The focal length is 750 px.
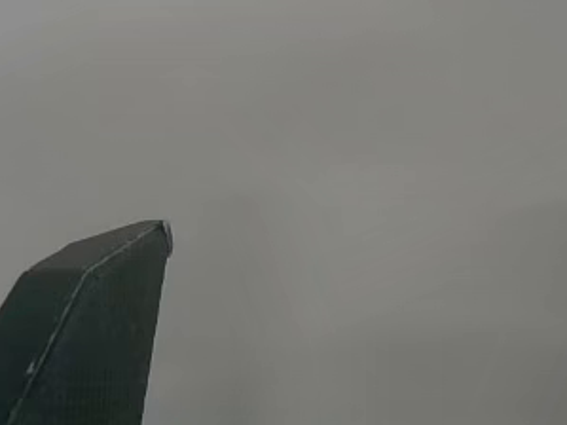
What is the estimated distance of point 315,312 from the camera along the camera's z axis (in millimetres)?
114

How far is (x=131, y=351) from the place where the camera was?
0.288 ft

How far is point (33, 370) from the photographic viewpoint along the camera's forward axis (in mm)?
64

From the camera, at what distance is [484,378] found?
0.103 m

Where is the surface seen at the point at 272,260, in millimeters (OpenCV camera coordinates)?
(-2, 8, 119)

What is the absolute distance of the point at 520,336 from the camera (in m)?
0.103

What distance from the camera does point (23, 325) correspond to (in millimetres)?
68

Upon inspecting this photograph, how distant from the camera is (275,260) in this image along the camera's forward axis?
4.70 inches

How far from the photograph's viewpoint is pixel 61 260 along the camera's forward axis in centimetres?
8.0

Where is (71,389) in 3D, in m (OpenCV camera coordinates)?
(-0.019, 0.016, 0.069)

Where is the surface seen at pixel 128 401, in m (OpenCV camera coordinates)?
(-0.017, 0.021, 0.086)

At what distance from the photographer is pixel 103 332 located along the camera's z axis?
0.078m
